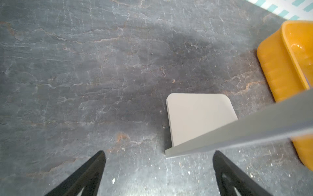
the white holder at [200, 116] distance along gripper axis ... 11.6 centimeters
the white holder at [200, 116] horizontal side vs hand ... Right
